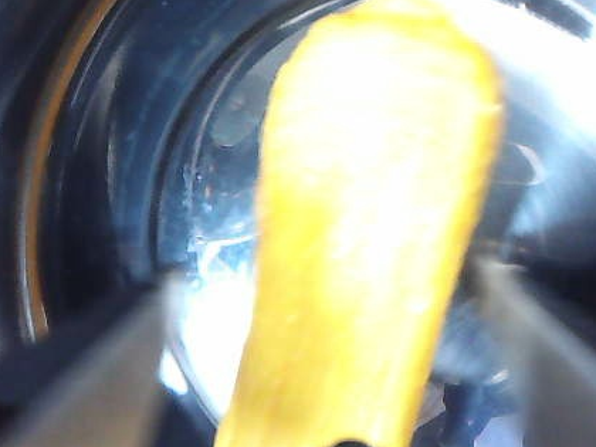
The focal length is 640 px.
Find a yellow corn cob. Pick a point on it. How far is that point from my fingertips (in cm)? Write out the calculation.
Where the fingertips would meet: at (342, 277), depth: about 13.4 cm
Yellow corn cob: at (383, 117), depth: about 10.3 cm
Forward = object depth - fingertip depth = 10.3 - 13.4 = -3.1 cm
Right of the fingertips: about 0.7 cm
Down from the fingertips: about -3.2 cm
Straight-line distance = sqrt(forward^2 + right^2 + down^2) = sqrt((-3.1)^2 + 0.7^2 + (-3.2)^2) = 4.5 cm
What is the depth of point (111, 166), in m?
0.13
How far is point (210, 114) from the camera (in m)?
0.14
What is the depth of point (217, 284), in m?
0.13
